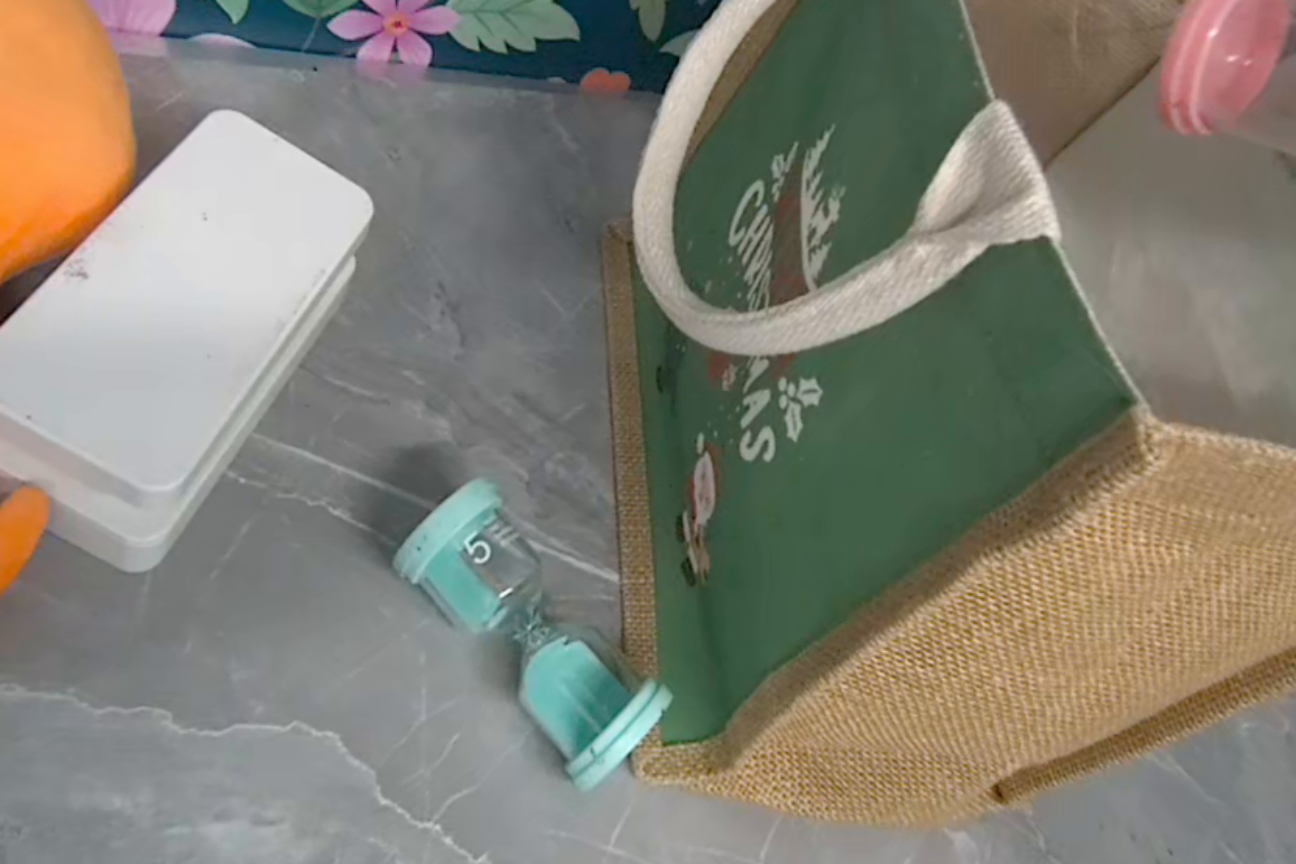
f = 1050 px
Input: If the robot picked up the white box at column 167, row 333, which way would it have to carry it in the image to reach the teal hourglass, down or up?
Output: down
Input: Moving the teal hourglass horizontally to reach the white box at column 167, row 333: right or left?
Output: left
